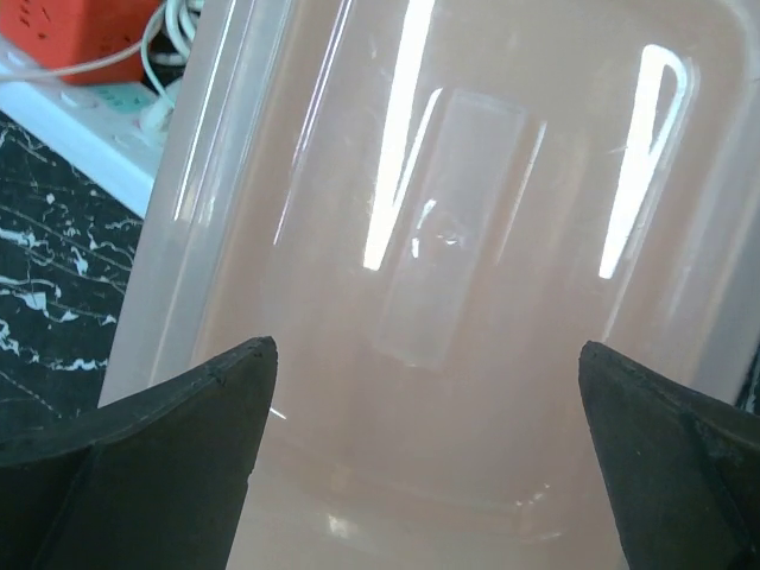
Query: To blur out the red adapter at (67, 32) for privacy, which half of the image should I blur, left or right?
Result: Left.
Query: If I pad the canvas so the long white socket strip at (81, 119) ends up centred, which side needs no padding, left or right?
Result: Right.
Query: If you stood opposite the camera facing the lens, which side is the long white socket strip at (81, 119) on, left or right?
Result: Right.
